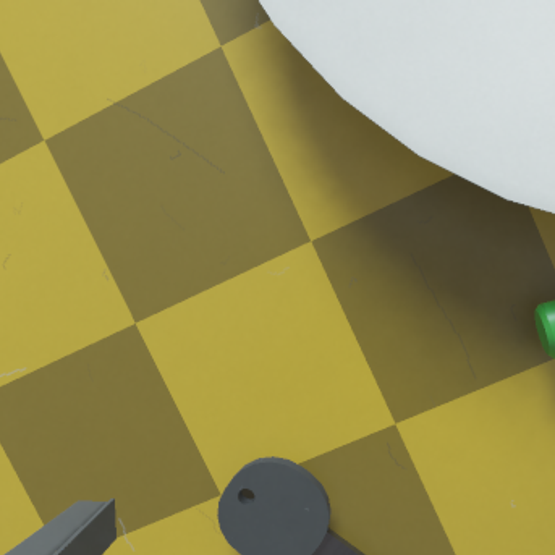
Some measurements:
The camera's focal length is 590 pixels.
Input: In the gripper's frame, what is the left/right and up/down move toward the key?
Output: left by 0.017 m; down by 0.019 m
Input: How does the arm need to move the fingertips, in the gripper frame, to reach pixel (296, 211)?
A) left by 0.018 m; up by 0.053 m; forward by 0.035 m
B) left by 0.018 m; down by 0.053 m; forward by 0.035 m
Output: A
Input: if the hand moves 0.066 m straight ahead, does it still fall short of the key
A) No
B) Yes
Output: A
